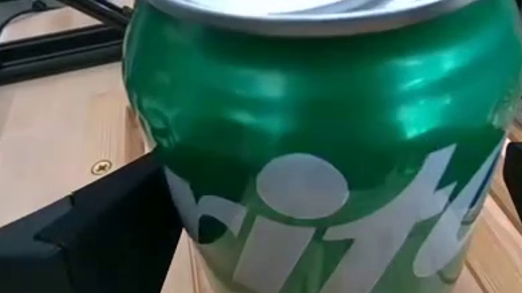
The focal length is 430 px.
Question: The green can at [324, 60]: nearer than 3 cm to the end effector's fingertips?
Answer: No

